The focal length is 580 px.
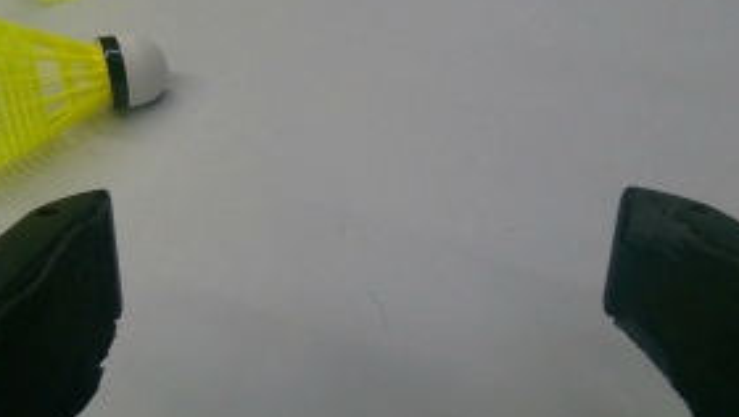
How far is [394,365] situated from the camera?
0.441ft

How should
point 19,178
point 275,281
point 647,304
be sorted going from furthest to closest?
point 19,178 → point 275,281 → point 647,304

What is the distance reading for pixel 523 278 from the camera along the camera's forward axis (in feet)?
0.486

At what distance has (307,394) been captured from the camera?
131 millimetres

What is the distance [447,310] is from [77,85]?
0.143 meters

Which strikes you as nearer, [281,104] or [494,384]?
[494,384]

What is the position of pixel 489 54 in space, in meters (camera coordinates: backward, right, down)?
(-0.213, 0.043, -0.057)

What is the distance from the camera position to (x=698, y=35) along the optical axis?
211mm

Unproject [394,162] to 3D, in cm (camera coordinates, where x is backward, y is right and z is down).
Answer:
(-17.9, 0.7, -1.4)

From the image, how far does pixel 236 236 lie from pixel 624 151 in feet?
0.381

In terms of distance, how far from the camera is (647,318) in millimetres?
93

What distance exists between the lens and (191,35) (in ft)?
0.793

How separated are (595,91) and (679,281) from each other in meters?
0.124

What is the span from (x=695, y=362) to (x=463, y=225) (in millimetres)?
81

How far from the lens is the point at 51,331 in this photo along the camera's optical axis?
0.227 feet

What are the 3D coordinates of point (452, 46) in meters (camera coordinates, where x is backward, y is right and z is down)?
(-0.219, 0.031, -0.062)

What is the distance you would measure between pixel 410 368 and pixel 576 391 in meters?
0.035

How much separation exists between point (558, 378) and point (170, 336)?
92mm

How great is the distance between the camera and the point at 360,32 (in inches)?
9.09

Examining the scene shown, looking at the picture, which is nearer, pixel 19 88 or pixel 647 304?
pixel 647 304

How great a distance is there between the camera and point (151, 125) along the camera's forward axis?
0.659ft

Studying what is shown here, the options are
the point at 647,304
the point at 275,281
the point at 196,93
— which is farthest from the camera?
the point at 196,93

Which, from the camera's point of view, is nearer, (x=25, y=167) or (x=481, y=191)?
(x=481, y=191)
